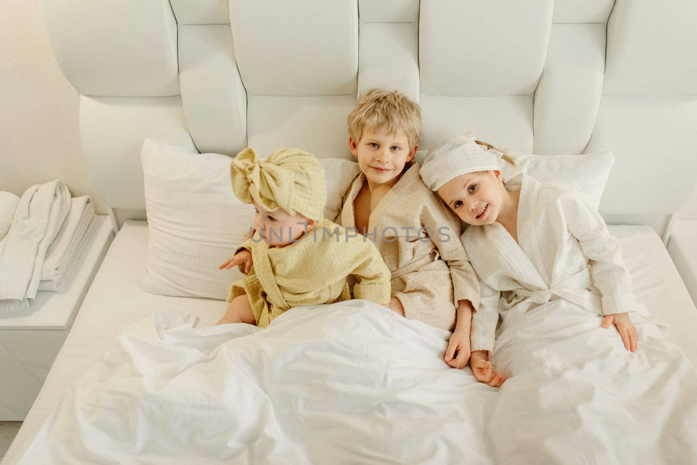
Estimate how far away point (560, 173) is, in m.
1.40
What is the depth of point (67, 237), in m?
1.65
